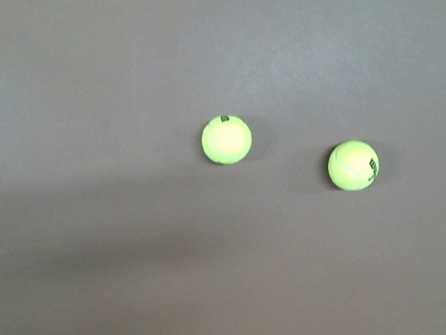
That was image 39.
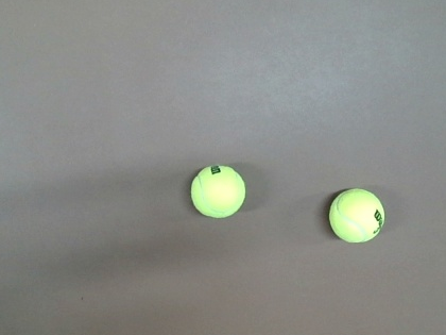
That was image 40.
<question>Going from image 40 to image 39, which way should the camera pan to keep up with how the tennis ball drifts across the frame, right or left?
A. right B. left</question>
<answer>A</answer>
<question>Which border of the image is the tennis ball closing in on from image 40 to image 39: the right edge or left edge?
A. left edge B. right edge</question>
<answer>B</answer>
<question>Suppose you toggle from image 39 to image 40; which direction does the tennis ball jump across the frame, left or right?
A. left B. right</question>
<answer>A</answer>
